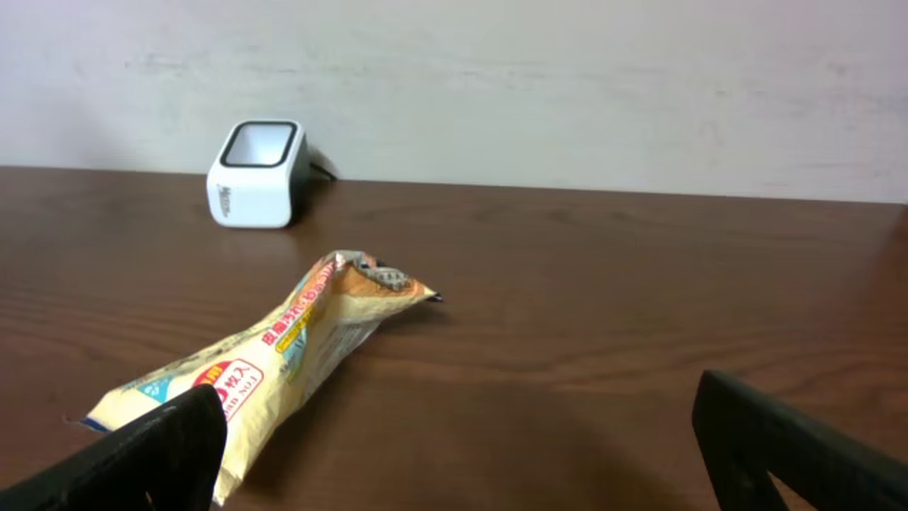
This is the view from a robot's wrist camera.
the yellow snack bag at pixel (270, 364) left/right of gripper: Left
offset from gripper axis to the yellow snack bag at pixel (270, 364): Left 9.3 cm, then down 7.8 cm
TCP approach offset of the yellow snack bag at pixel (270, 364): 11.8 cm
